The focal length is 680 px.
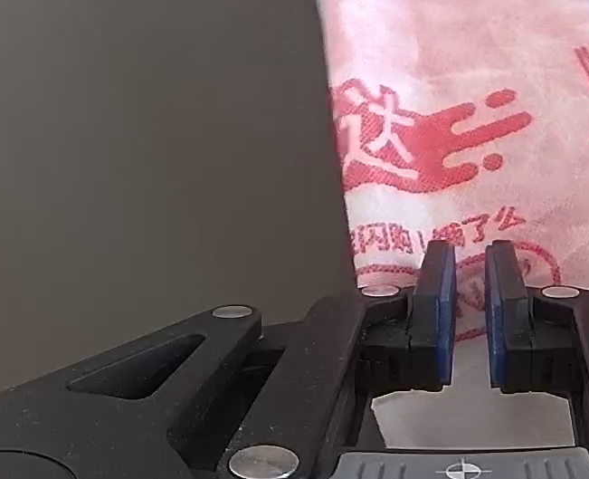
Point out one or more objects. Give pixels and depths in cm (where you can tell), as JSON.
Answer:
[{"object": "bench", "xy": [93, 86], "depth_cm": 27.4}, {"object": "shopping bag", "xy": [456, 15]}]

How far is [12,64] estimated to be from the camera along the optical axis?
0.30 metres

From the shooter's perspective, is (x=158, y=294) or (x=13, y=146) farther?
(x=13, y=146)

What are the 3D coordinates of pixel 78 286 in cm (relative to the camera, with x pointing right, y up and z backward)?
(-7.3, -1.8, -22.0)

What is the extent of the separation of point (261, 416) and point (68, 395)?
2.6cm

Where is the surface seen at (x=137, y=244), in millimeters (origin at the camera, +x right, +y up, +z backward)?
(-52, -3, -223)

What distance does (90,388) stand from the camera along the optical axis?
3.51 inches

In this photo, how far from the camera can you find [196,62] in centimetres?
26.8

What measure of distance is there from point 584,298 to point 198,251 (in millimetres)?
136

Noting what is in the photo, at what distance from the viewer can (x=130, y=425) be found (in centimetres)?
7.9

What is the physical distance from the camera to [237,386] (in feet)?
0.31

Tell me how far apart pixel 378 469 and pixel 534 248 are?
0.10 meters

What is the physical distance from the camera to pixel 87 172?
0.817 feet

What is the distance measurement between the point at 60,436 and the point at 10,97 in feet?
0.81

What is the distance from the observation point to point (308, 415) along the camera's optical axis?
0.259 feet

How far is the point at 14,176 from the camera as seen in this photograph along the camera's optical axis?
258 mm

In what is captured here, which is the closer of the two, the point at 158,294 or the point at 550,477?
the point at 550,477

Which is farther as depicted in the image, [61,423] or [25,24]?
[25,24]
